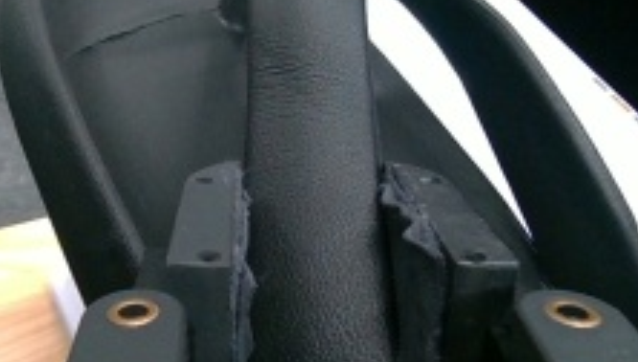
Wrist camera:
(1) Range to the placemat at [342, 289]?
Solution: No placemat in view, so I can't say.
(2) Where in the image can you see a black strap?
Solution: [311, 251]
